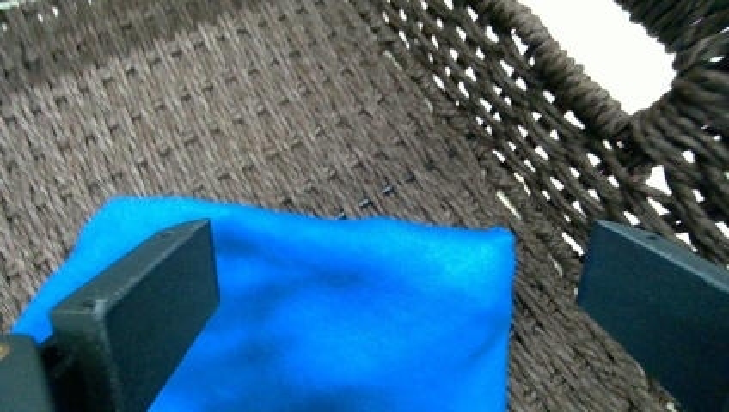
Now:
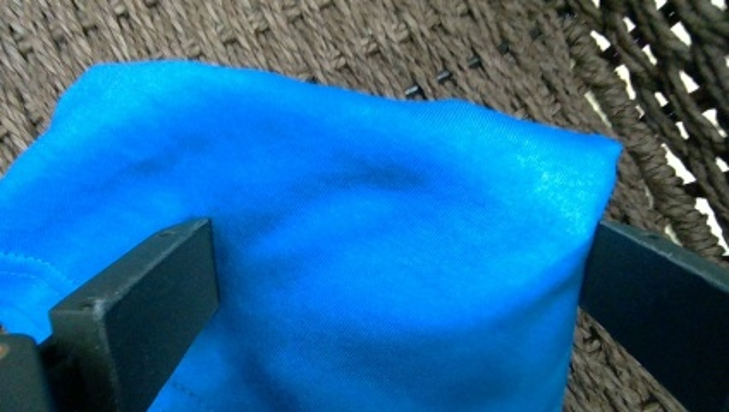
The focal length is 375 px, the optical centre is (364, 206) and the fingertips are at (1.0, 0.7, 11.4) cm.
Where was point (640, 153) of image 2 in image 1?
[542, 235]
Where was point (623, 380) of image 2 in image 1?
out of view
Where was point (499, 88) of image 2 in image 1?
[430, 195]
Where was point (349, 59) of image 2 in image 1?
[315, 183]
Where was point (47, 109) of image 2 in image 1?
[79, 238]
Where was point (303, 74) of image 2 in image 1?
[280, 197]
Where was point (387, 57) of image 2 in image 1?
[343, 179]
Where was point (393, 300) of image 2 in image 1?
[348, 370]
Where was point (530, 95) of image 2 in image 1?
[453, 198]
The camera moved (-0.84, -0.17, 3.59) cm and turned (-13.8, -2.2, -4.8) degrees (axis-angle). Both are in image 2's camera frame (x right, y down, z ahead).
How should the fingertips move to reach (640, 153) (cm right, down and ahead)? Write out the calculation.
Match in image 1: (542, 235)
Lens distortion: small
Corrected for the turn = (542, 235) rotated by (13.8, 2.2, 4.8) degrees = (562, 160)
Parallax in x = 562 - 640 = -78 px
Pixels from centre = 562 - 364 = 198 px
Depth = (focal length * move right - pixels from centre * move ahead) / parallax = (375 * (-0.84) - 198 * 3.59) / (-78) = (-315 - 710.82) / (-78) = -1025.82 / (-78) = 13.2 cm
Right of the camera = (x - centre x) * depth / focal length = (640 - 364) * 13.2 / 375 = 9.7 cm
Down from the camera = (y - centre y) * depth / focal length = (153 - 206) * 13.2 / 375 = -1.9 cm
Offset = (right, down, depth) - fingertips = (9.7, -1.9, 13.2) - (1.0, 0.7, 11.4) = (8.7, -2.6, 1.8) cm
If I closed now, would that point be between the fingertips? no
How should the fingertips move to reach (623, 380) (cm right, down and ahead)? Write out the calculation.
Match in image 1: out of view, so can't triangulate
Estimated depth ≈ 12.6 cm
Right of the camera = (x - centre x) * depth / focal length = (623 - 364) * 12.6 / 375 = 8.7 cm
Down from the camera = (y - centre y) * depth / focal length = (380 - 206) * 12.6 / 375 = 5.8 cm
Offset = (right, down, depth) - fingertips = (8.7, 5.8, 12.6) - (1.0, 0.7, 11.4) = (7.7, 5.1, 1.2) cm
If I closed now, would that point be between the fingertips? no
